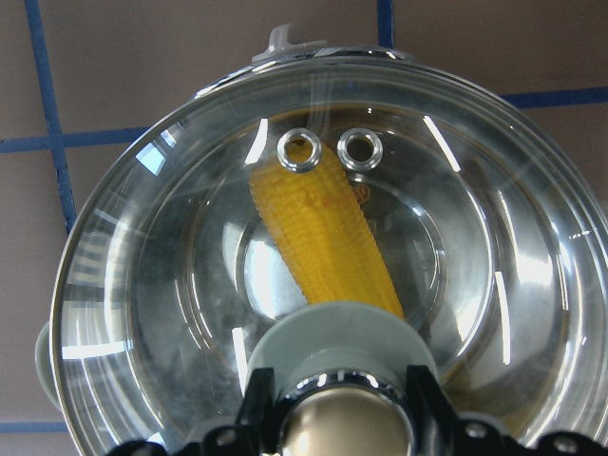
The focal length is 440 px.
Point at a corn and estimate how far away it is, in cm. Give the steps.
Pixel: (311, 214)
Edges: (285, 262), (366, 226)
Size in the image = √((366 − 285)² + (262 − 226)²) = 89 px
True size ≈ 4.7 cm
Depth = focal length × true size ÷ size in the image = 440 × 4.7 ÷ 89 = 23.2 cm
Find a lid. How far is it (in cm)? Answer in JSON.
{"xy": [486, 223], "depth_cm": 25.0}
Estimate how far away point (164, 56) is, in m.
0.300
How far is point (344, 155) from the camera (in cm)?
22.9
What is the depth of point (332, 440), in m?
0.123
